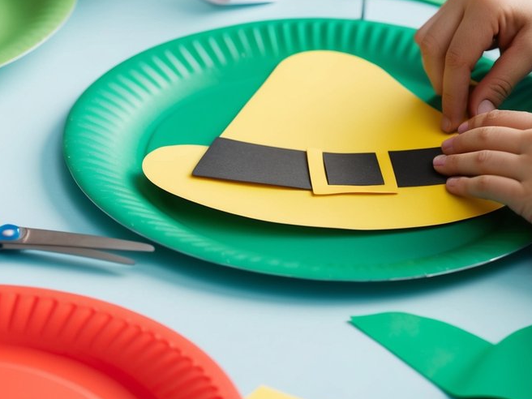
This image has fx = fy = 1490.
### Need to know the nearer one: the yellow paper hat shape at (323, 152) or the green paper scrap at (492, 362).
the green paper scrap

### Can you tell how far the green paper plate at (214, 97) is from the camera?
805mm

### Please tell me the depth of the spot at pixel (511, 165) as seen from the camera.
705mm

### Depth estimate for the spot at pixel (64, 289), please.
664mm

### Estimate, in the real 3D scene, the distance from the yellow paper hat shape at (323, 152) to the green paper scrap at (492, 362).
161mm

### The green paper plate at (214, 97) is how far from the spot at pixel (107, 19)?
103mm

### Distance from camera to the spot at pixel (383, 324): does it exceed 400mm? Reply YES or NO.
YES

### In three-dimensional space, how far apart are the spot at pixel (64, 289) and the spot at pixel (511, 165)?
216mm

